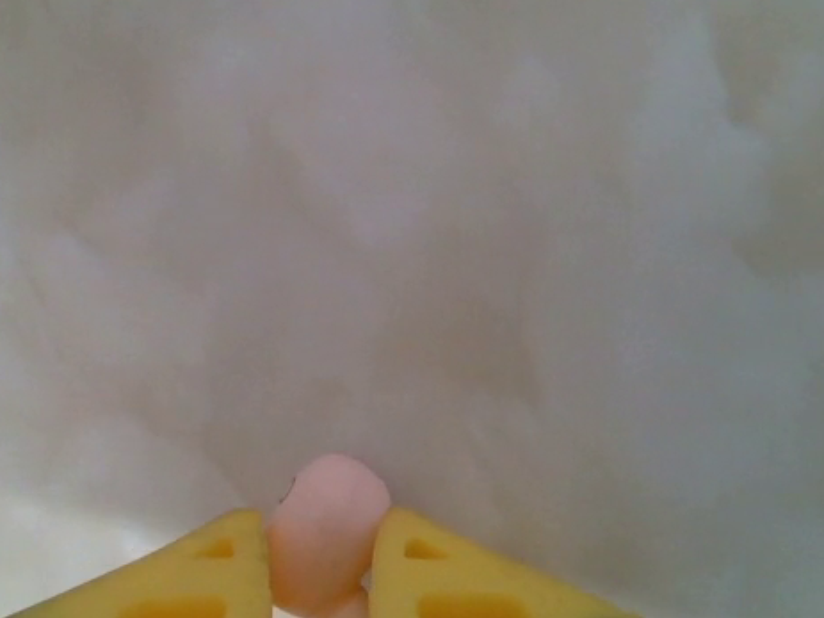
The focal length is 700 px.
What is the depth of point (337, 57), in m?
0.10
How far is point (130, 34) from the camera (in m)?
0.10
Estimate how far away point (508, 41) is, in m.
0.09
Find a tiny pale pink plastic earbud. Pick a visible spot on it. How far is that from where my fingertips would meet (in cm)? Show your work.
Where the fingertips would meet: at (323, 551), depth: about 9.3 cm
Tiny pale pink plastic earbud: at (324, 524), depth: about 9.1 cm
Forward = object depth - fingertip depth = 9.1 - 9.3 = -0.2 cm
Right of the fingertips: about 0.0 cm
Down from the fingertips: about -0.5 cm
Distance = sqrt(forward^2 + right^2 + down^2) = sqrt((-0.2)^2 + 0.0^2 + (-0.5)^2) = 0.5 cm
